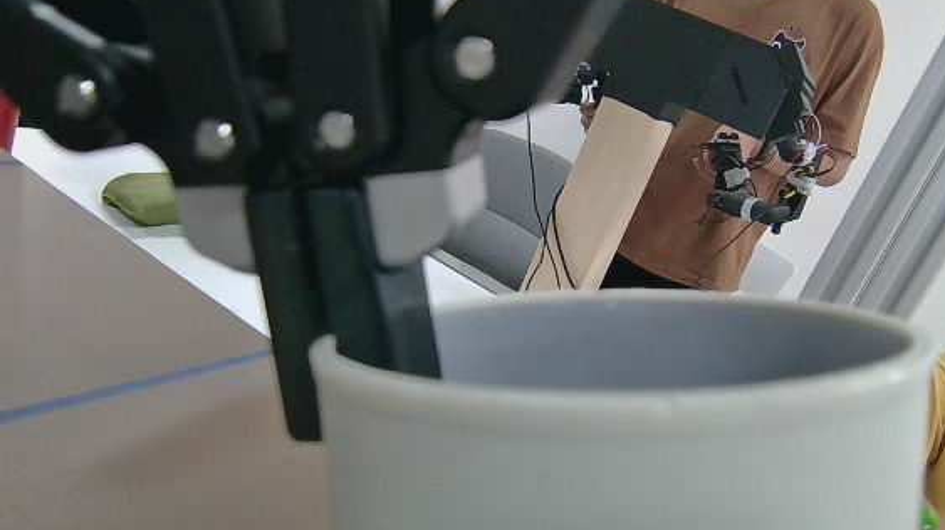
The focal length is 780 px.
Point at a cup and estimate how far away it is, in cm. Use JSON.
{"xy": [647, 500], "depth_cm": 7.2}
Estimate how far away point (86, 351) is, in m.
0.58
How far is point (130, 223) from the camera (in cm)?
104.7
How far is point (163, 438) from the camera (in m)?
0.52
